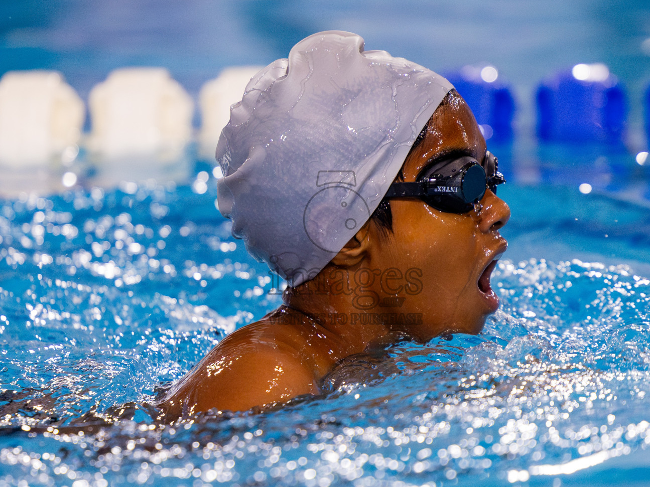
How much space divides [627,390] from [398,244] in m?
0.64

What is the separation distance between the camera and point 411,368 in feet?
11.9

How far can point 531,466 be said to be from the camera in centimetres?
274

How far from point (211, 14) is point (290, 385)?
19.2 metres

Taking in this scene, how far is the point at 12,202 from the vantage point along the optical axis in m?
9.57

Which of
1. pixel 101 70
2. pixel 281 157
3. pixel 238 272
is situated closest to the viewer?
pixel 281 157

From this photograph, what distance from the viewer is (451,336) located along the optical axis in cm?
387

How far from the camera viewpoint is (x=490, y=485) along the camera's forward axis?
2.67 m

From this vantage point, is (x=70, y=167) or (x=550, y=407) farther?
(x=70, y=167)

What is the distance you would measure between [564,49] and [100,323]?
1609cm

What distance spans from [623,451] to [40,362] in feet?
7.83

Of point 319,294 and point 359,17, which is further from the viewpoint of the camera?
point 359,17

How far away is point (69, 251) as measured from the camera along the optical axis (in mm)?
7887

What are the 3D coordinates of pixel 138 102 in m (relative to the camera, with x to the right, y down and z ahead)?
(-2.02, -1.52, 16.00)

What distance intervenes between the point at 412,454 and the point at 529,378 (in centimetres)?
76

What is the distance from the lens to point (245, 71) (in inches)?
638

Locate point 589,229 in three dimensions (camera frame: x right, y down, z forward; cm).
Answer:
(141, -7, 790)

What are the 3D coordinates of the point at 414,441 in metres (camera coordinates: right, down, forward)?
(0.17, 0.38, 2.87)

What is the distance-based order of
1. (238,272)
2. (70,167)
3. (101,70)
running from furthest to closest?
(101,70) > (70,167) > (238,272)

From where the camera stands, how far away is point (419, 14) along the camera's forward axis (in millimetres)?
22305

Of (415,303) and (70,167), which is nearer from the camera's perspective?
(415,303)

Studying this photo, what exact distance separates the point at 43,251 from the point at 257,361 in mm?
4869

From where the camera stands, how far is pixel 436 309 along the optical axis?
3633 mm
